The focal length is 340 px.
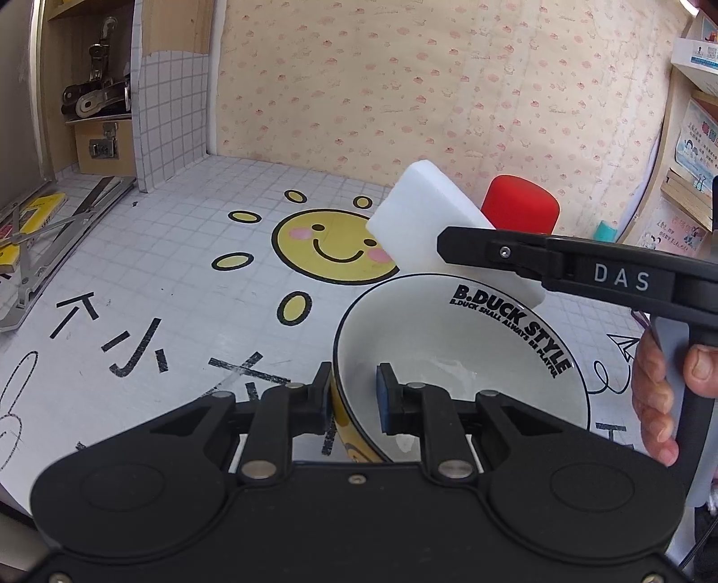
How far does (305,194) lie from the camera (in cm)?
35.6

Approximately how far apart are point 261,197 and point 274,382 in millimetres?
229

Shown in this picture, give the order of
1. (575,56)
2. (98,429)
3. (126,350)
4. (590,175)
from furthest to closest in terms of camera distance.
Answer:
(590,175) > (575,56) > (126,350) > (98,429)

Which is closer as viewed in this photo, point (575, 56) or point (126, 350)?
point (126, 350)

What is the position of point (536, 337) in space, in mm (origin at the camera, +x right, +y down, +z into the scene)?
(89, 21, 147)

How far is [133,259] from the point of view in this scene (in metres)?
0.229

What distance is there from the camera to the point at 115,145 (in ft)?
1.018

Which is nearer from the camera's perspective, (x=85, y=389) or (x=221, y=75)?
(x=85, y=389)

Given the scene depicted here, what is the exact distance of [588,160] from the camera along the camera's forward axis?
1.065 feet

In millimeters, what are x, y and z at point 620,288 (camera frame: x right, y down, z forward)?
(91, -2, 88)

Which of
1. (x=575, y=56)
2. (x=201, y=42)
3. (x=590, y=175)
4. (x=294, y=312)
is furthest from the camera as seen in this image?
(x=590, y=175)

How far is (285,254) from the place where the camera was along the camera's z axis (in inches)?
10.51

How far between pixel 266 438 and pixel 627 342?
358 mm

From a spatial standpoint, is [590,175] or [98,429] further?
[590,175]

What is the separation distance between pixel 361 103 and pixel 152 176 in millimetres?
259

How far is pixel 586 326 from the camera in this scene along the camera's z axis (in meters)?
0.268

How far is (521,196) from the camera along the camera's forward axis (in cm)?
27.0

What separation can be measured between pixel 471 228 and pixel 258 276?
15.7 cm

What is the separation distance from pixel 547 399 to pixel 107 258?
32.4 centimetres

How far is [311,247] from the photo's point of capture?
0.282 metres

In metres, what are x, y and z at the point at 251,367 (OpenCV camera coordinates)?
(-0.060, 0.042, 0.181)

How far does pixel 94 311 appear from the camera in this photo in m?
0.182

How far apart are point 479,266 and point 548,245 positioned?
4.2cm
